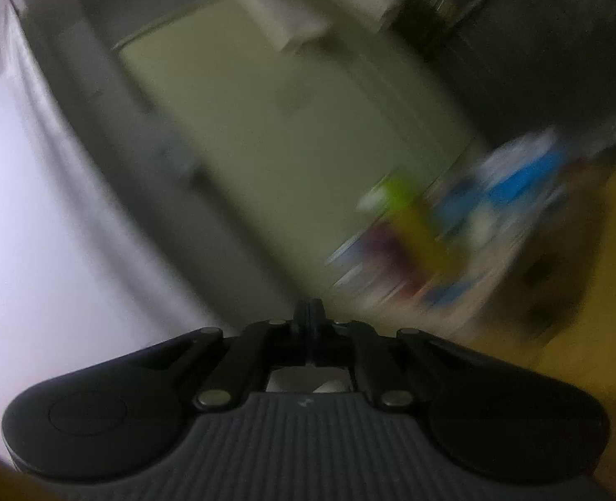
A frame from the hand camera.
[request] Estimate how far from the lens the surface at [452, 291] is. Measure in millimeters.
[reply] approx. 510mm
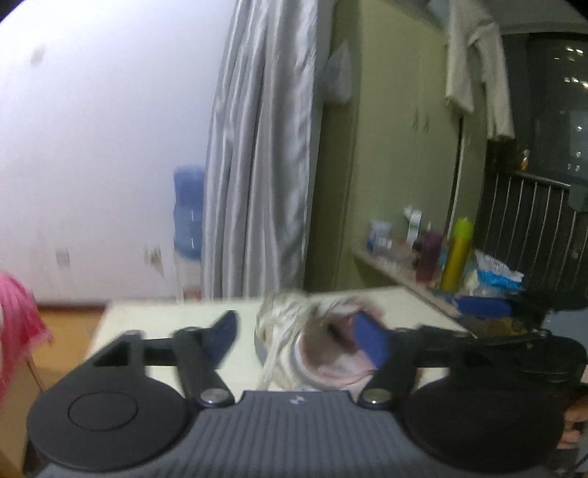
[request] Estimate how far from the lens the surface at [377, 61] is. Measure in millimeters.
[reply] approx. 923mm
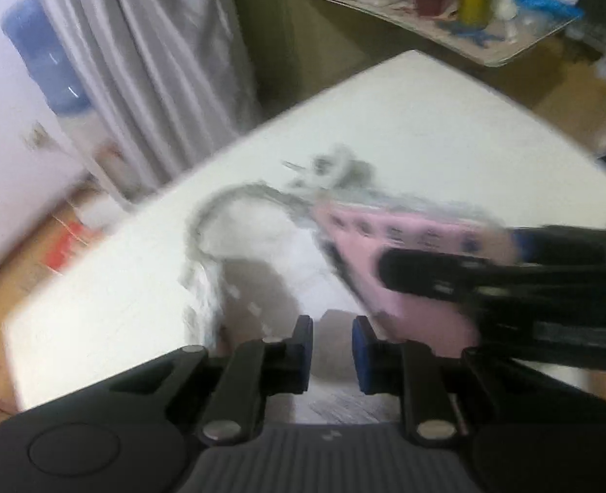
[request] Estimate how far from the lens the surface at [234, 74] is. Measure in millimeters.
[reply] approx. 660mm
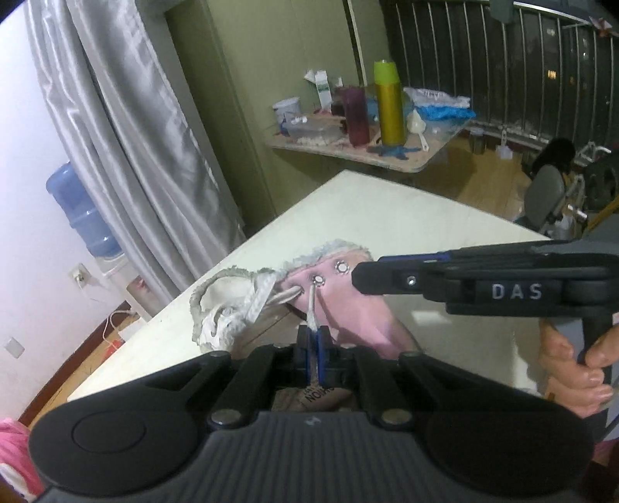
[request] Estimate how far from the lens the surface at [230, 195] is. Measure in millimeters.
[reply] approx. 1223mm
